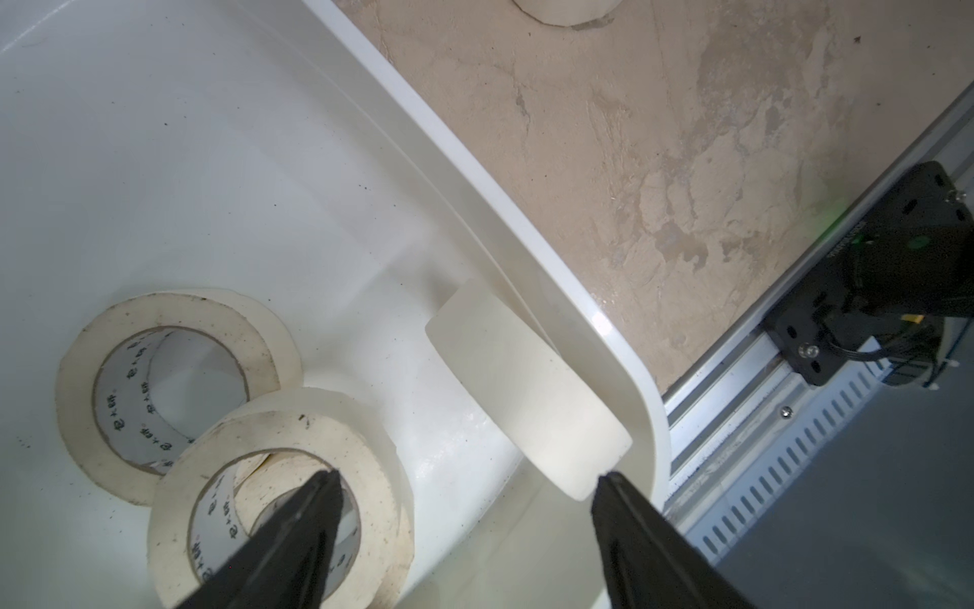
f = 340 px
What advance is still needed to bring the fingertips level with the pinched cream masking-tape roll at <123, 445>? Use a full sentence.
Along the tool axis, the pinched cream masking-tape roll at <123, 445> sits beyond the tool tip by 7.4cm.
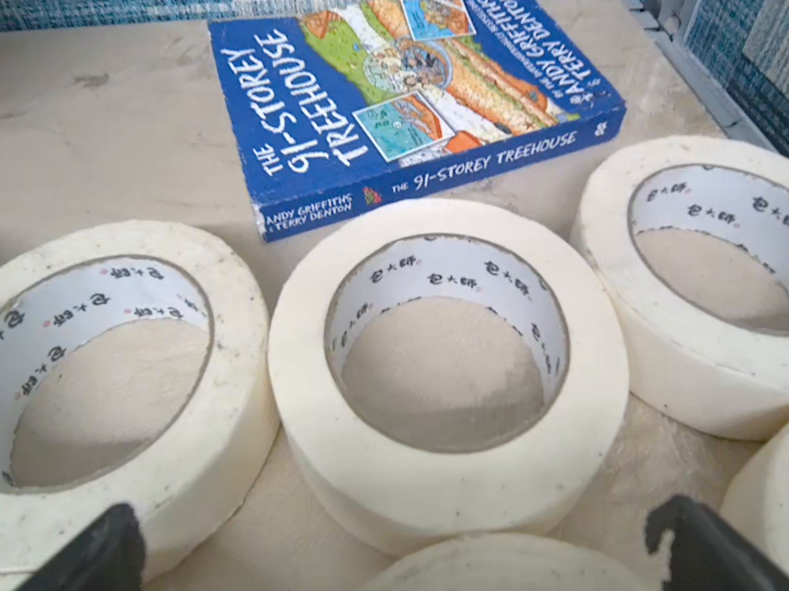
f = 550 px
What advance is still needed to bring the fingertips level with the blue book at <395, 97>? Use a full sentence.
Along the tool axis, the blue book at <395, 97> sits beyond the tool tip by 22.2cm.
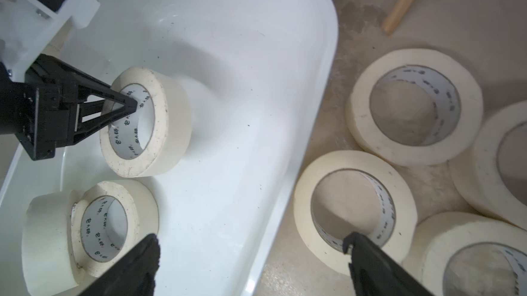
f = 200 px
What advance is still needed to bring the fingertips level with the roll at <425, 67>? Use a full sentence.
Along the tool axis, the roll at <425, 67> sits beyond the tool tip by 15.8cm.
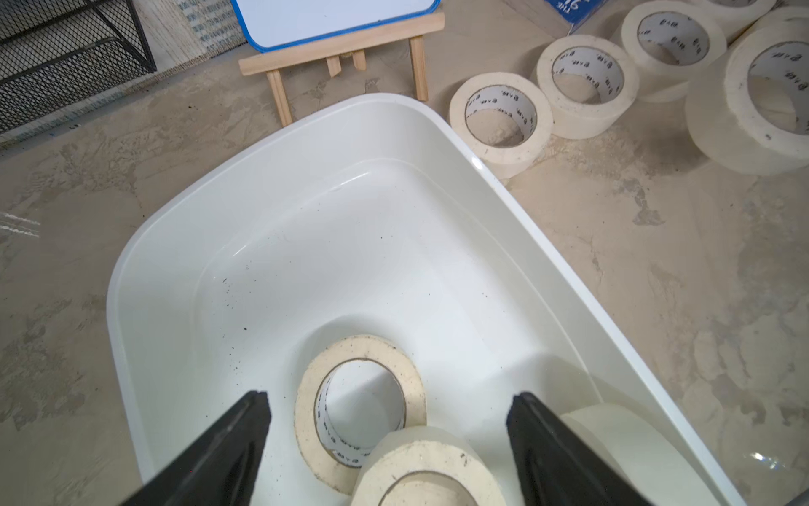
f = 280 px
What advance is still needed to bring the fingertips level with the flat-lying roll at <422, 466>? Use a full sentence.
Along the tool axis, the flat-lying roll at <422, 466> sits beyond the tool tip by 5.1cm.
